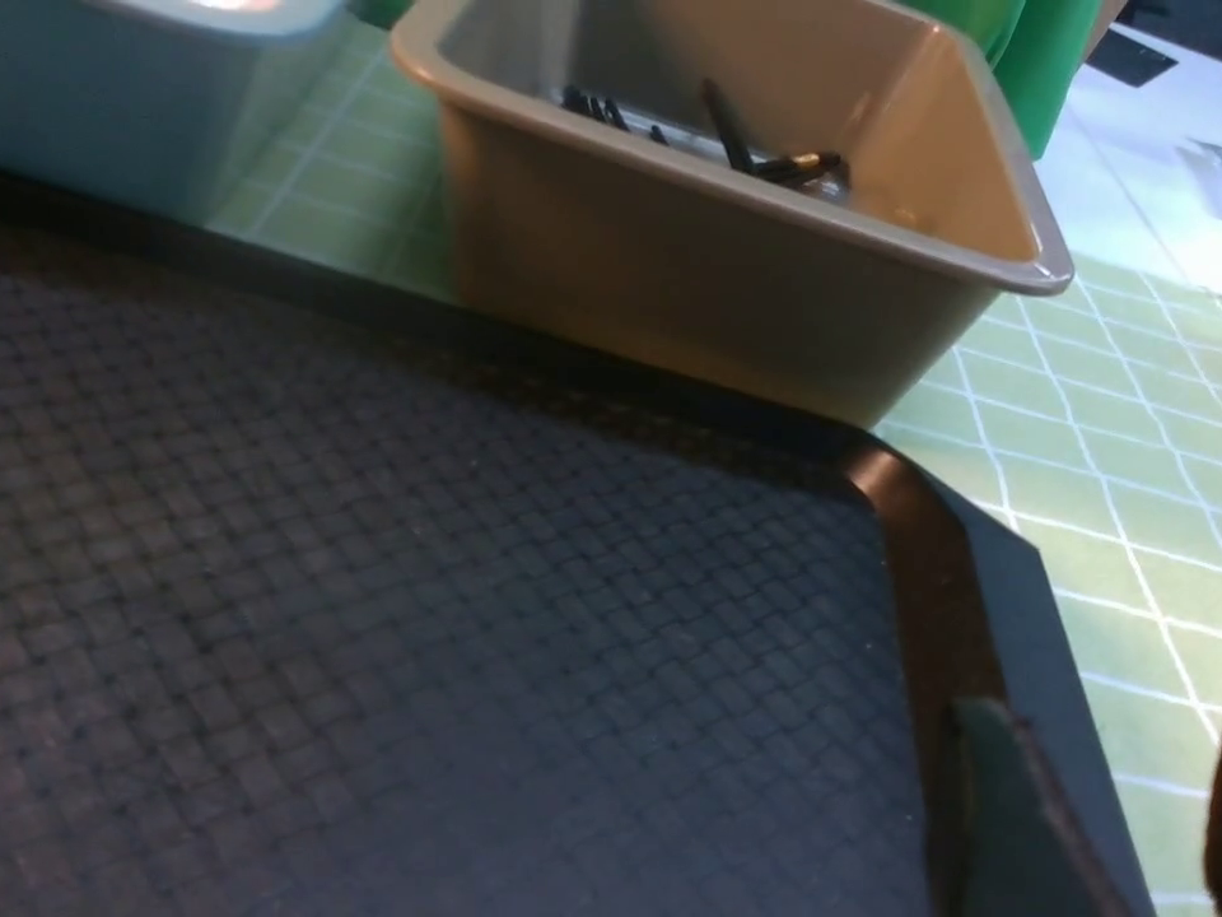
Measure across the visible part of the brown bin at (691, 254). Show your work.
Real span ≈ 20.6 cm
Edges: (451, 214), (1052, 214)
Apparent span = 1052 - 451 = 601 px
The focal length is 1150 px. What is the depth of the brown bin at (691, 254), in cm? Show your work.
Depth = focal length × real span / apparent span = 1150 × 20.6 / 601 = 39.4 cm
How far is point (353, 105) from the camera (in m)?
0.504
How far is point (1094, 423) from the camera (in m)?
0.485
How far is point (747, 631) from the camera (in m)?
0.321
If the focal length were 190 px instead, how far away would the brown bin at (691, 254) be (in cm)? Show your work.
Depth = focal length × real span / apparent span = 190 × 20.6 / 601 = 6.5 cm
